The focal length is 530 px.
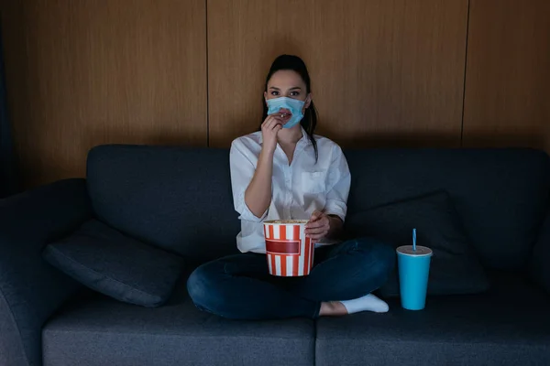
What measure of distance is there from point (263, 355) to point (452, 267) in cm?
71

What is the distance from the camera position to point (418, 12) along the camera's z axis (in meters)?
2.30

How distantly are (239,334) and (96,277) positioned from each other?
0.49 m

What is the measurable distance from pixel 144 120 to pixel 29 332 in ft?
3.88

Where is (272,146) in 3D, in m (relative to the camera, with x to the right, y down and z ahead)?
(-0.01, -0.12, 1.71)

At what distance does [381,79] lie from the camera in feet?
7.73

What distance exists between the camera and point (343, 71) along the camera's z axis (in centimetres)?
235

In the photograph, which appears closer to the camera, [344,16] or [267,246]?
[267,246]

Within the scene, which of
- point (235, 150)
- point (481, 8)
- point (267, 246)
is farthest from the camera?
point (481, 8)

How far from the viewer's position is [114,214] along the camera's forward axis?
77.1 inches

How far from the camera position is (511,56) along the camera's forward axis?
2336mm

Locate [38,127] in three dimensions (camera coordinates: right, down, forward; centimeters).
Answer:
(-111, -26, 246)

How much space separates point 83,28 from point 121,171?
2.61ft

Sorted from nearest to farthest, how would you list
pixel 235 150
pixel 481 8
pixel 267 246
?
pixel 267 246, pixel 235 150, pixel 481 8

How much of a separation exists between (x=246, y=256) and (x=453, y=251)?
0.70m

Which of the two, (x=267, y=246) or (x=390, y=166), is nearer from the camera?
(x=267, y=246)

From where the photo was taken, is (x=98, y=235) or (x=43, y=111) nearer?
(x=98, y=235)

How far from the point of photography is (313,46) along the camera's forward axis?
91.9 inches

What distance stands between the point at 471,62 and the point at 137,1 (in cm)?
151

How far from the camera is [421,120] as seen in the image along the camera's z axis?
238 cm

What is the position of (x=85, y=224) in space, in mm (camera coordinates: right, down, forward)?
(-662, 146, 1838)

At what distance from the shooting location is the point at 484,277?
1.74 metres

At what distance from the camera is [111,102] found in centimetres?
241
